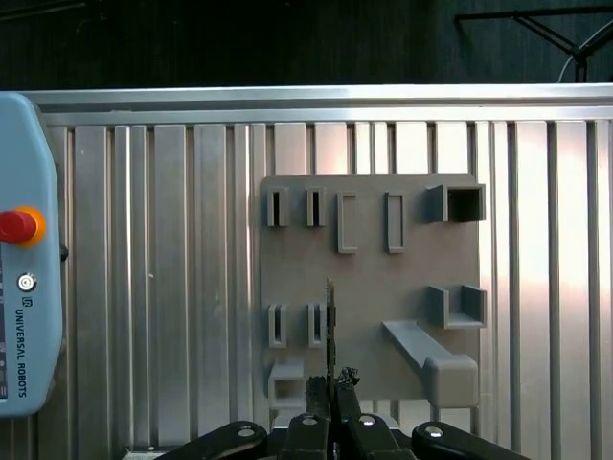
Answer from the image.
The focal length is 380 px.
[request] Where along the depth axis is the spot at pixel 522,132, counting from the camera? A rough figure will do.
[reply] Roughly 37 centimeters
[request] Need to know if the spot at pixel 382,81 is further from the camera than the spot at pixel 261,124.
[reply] Yes
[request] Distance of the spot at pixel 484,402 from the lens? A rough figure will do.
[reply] Roughly 37 centimeters
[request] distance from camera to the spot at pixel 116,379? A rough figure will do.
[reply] Roughly 37 centimeters
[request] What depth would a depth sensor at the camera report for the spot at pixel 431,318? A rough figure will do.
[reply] Roughly 36 centimeters
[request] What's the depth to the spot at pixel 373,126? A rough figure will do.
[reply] Roughly 37 centimeters
